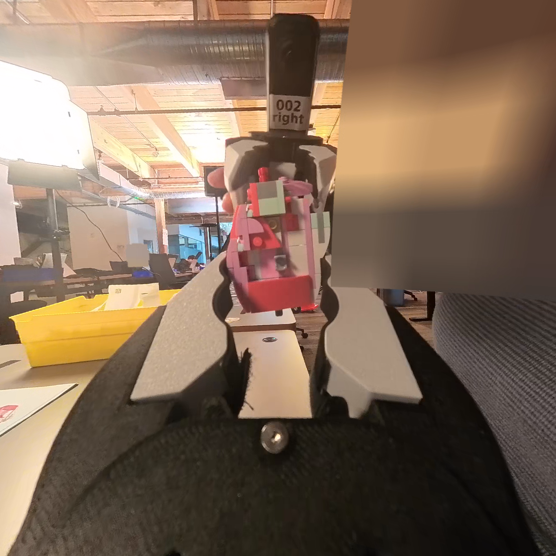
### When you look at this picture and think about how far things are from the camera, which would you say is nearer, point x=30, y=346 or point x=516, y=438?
point x=516, y=438

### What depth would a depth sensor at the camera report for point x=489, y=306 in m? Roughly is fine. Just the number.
0.17

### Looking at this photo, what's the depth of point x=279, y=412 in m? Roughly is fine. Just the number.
0.28

